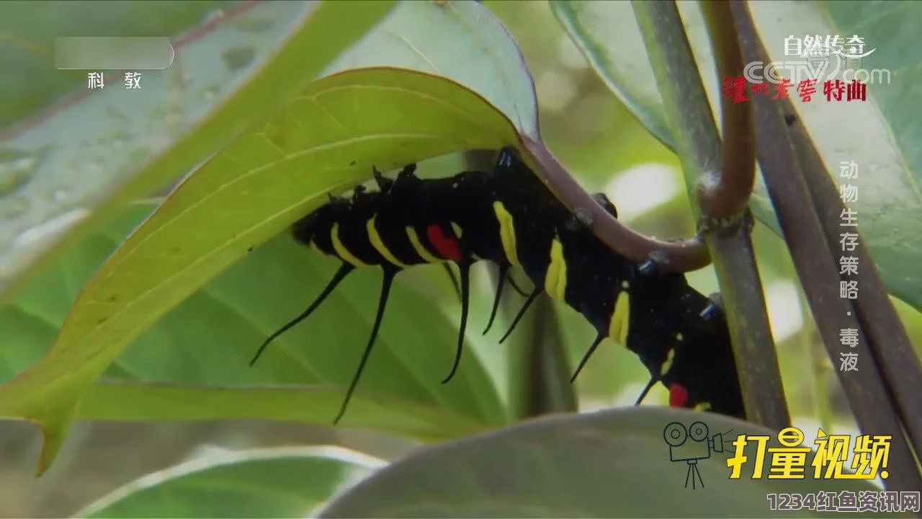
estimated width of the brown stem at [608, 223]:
3 millimeters
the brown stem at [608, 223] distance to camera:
108 millimeters
